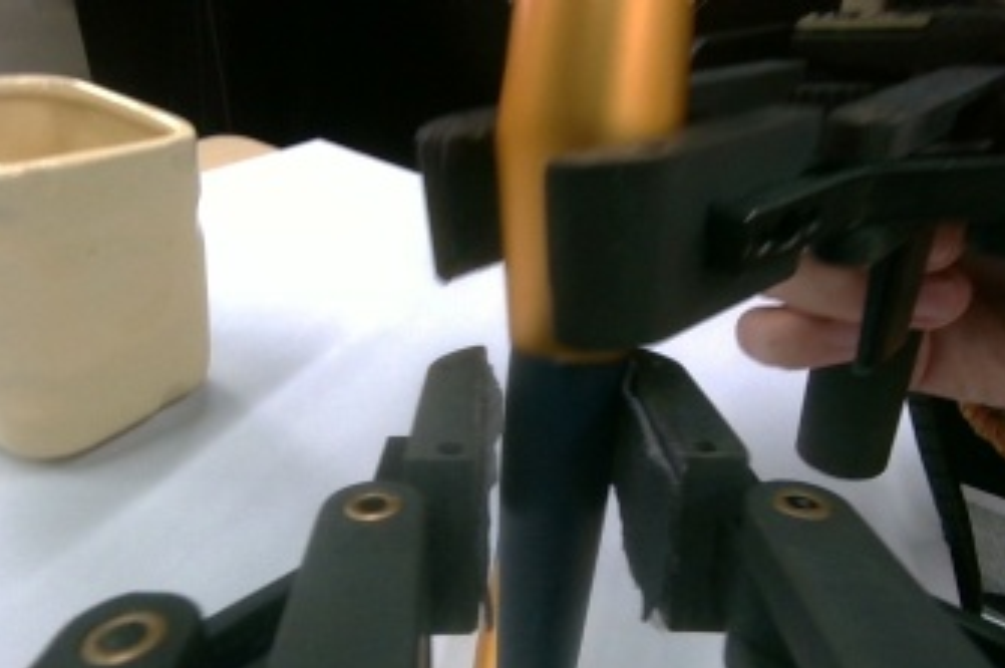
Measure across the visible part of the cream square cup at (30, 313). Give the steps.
True span ~ 13.6 cm
Endpoints: (19, 78), (38, 456)
Apparent span = sqrt((38 - 19)**2 + (456 - 78)**2) = 378 px
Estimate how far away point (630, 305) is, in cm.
6.7
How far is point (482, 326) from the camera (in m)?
0.363
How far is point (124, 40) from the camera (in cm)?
112.2
